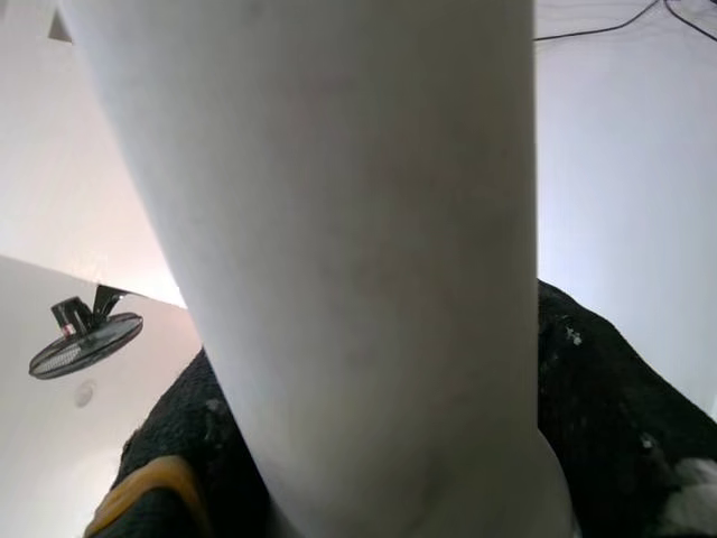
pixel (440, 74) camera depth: 5 cm
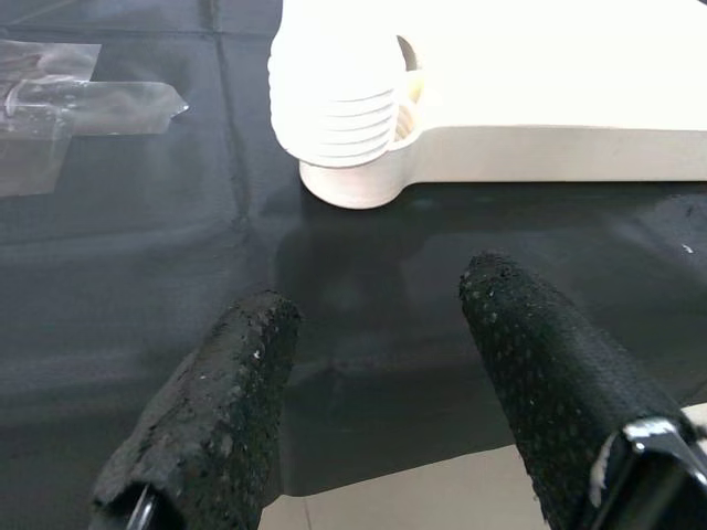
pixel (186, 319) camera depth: 18 cm
